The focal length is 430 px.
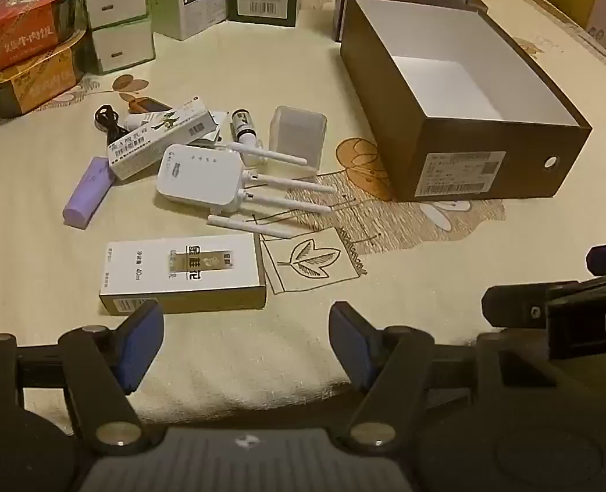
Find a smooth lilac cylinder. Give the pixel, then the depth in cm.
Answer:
(89, 192), 42.6 cm

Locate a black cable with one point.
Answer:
(107,120)

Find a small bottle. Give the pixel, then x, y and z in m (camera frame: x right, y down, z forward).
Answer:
[241,124], at (-0.074, -0.149, 0.513)

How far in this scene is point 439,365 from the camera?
0.09m

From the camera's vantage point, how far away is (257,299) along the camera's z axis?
37.8 centimetres

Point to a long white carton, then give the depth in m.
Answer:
[160,134], 0.443 m

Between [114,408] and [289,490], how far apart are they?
0.110 feet

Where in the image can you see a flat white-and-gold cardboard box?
[183,274]

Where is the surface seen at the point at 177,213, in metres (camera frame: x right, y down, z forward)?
(-0.133, -0.033, 0.445)

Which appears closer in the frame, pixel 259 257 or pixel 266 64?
pixel 259 257

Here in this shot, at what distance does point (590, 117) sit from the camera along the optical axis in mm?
687

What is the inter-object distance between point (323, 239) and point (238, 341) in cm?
13.9

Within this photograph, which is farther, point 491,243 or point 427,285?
point 491,243

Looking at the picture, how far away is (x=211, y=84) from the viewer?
1.959ft

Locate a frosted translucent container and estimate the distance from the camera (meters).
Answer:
(298, 137), 0.447 meters

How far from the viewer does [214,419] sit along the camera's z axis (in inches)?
13.63

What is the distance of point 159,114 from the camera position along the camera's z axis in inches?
19.70

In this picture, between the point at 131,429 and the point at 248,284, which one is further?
the point at 248,284

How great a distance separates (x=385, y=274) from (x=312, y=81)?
0.35m

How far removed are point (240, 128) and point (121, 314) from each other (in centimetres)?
26.8

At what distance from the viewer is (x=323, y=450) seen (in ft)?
0.20

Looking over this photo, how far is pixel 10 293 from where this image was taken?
36.3 centimetres

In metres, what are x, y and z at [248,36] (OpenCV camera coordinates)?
(-0.090, -0.366, 0.694)
